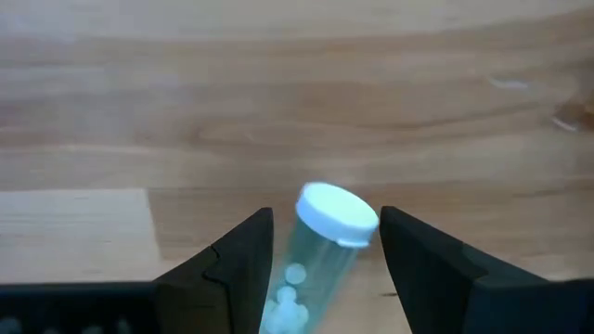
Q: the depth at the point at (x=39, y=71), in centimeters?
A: 10.4 centimeters
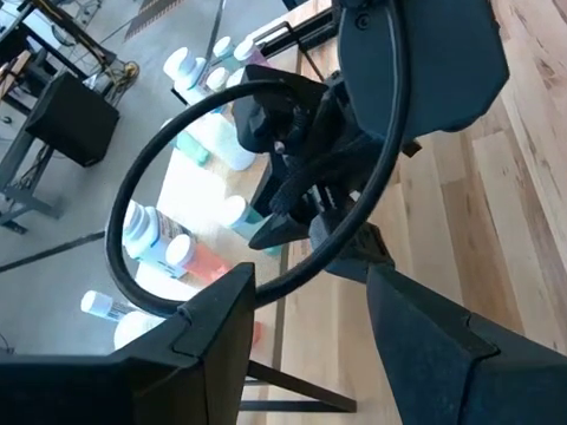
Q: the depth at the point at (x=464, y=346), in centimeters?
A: 6.2 centimeters
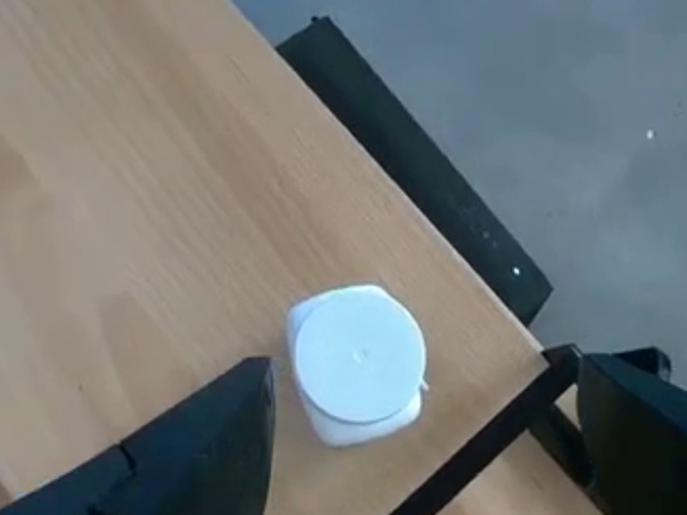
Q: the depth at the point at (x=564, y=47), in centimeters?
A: 148.9 centimeters
